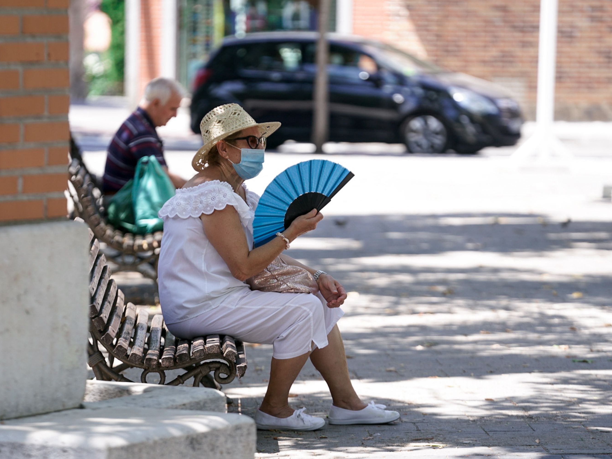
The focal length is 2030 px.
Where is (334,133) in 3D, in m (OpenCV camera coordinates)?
(0.49, -1.65, 34.75)

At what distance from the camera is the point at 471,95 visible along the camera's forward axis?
33013 mm

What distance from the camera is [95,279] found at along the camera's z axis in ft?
29.4

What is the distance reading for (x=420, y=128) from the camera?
1328 inches

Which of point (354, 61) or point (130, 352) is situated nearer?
point (130, 352)

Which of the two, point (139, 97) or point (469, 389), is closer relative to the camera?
point (469, 389)

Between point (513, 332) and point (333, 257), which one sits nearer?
point (513, 332)

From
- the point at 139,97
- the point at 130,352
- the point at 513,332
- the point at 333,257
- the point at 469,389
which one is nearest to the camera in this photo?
the point at 130,352

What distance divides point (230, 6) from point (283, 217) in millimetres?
46545

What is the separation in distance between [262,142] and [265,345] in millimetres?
3446

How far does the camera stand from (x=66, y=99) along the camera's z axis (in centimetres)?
704

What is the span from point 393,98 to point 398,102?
0.11 meters

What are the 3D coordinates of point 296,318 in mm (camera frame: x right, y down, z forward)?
(-42, 380, 8680)

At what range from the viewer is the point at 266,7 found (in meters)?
54.0

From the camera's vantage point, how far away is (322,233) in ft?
66.0

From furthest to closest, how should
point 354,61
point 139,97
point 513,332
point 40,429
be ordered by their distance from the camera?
point 139,97
point 354,61
point 513,332
point 40,429

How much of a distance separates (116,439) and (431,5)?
131ft

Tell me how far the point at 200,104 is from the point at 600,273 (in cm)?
1974

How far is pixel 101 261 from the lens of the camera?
9577 millimetres

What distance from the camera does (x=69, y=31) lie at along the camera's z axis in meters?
7.03

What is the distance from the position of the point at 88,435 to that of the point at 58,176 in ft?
3.70

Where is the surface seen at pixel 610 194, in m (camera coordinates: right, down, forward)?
(3.62, -0.42, 24.02)

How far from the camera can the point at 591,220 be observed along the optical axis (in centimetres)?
2112
